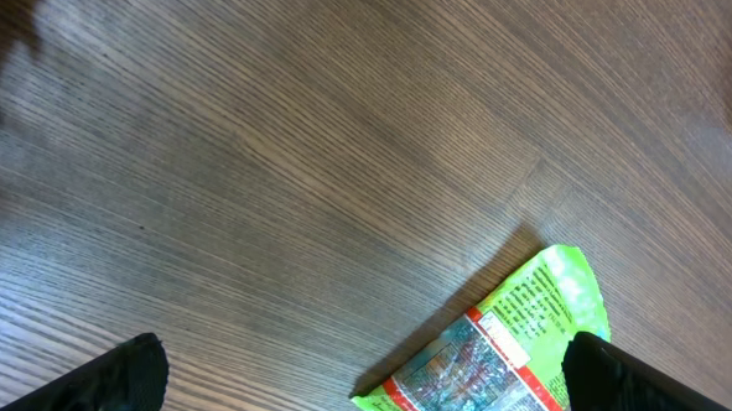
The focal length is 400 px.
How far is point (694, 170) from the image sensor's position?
0.990 feet

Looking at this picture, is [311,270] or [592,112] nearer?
[311,270]

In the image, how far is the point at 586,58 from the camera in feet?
0.825

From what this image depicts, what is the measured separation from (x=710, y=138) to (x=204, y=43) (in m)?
0.352

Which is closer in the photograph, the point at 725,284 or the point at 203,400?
the point at 203,400

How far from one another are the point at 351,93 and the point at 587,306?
0.737 feet

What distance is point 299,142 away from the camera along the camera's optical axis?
218 mm

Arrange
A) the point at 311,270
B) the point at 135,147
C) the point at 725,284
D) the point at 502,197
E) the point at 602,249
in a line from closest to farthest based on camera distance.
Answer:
the point at 135,147, the point at 311,270, the point at 502,197, the point at 602,249, the point at 725,284

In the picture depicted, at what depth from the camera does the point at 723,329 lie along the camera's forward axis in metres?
0.365

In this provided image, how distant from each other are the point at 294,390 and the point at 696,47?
0.356m

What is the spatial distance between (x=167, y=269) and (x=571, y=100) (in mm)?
263

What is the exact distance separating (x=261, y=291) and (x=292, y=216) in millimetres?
49

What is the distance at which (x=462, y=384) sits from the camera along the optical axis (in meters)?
0.269

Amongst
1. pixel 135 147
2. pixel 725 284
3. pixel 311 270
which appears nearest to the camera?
pixel 135 147

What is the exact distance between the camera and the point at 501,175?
10.11 inches

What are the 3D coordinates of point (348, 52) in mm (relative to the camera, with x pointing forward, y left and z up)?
(213, 9, 80)

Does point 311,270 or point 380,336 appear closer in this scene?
point 311,270

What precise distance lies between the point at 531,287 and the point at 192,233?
0.219 meters

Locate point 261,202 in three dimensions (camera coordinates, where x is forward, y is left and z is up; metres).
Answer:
(0.220, 0.057, 0.002)

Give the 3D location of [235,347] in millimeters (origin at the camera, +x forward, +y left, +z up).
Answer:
(239, 78, -85)

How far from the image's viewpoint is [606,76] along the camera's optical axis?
259mm

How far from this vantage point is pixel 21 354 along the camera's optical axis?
0.207 metres

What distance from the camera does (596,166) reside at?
0.276 m
